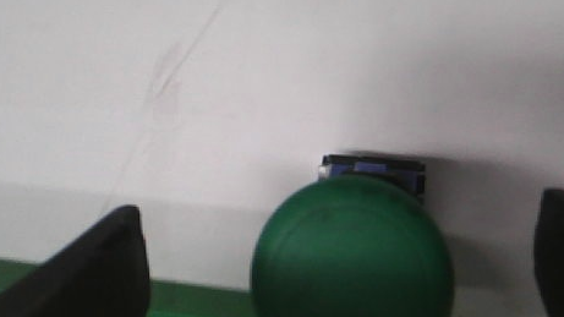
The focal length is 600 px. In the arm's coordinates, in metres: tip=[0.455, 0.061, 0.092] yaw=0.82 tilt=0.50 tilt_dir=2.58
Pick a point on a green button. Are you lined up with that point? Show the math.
Green button: pixel (354, 271)
Going straight down, the gripper lands at: (351, 243)
Error right in the picture ≈ 0.001 m
Error up in the picture ≈ -0.005 m
Picture right, in the arm's axes = (cos(yaw), sin(yaw)) = (cos(0.82), sin(0.82)) = (0.682, 0.731)
Picture up, in the arm's axes = (-sin(yaw), cos(yaw)) = (-0.731, 0.682)
Move = error right × picture right + error up × picture up = 0.001 × (0.682, 0.731) + (-0.005) × (-0.731, 0.682) = (0.004, -0.003) m
Goal = tip + move = (0.455, 0.061) + (0.004, -0.003) = (0.459, 0.058) m
Distance to move = √(0.004² + (-0.003)²) = 0.005 m
Lined up (within 0.02 m)? 0.005 < 0.02, so yes
